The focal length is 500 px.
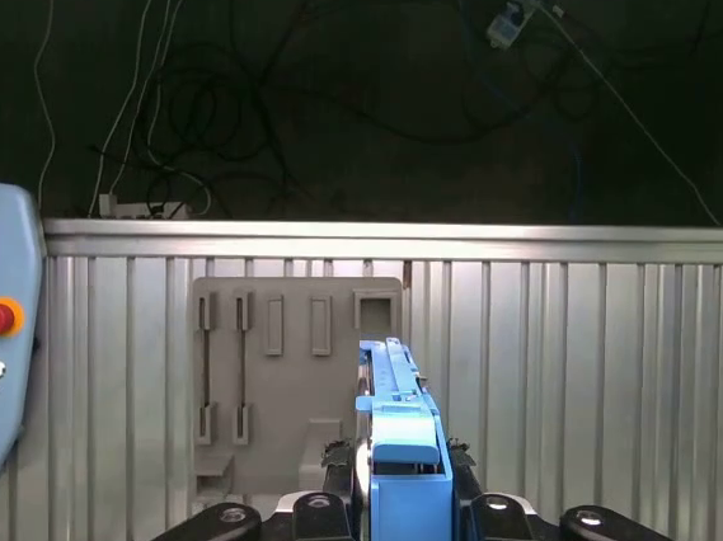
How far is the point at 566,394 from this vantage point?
0.512 metres

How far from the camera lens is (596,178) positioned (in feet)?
4.433

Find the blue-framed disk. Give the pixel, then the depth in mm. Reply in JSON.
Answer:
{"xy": [391, 393], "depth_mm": 166}

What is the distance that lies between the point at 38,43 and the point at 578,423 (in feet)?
5.224

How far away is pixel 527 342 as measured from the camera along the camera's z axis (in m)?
0.512

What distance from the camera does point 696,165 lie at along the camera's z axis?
53.26 inches

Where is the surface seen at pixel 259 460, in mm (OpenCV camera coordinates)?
(-102, 190, 500)

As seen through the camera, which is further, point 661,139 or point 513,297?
point 661,139

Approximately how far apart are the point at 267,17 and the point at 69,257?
1.061 metres

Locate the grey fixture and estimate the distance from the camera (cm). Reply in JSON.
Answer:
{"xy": [271, 380], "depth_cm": 49.9}

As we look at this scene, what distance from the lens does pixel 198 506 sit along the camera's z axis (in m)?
0.506

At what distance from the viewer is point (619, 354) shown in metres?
0.513

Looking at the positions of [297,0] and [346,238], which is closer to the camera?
[346,238]

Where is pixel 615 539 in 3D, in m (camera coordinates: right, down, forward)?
(0.051, 0.054, 0.101)

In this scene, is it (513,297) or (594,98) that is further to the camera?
(594,98)

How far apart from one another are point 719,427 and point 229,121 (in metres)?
1.232

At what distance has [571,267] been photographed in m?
0.511

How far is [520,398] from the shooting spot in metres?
0.512

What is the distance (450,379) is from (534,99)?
1074 millimetres
